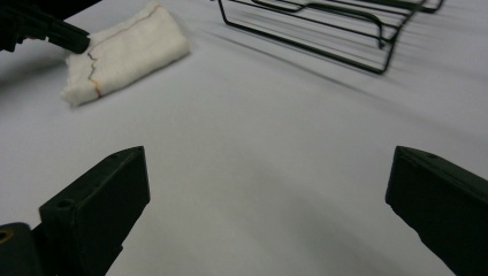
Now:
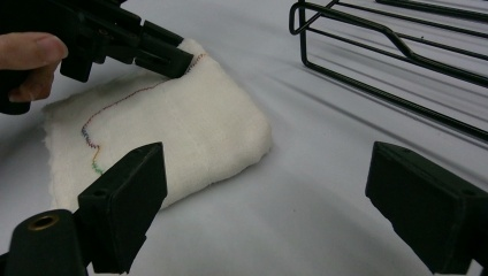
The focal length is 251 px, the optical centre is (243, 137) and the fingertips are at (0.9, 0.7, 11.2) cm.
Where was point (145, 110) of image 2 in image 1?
[124, 42]
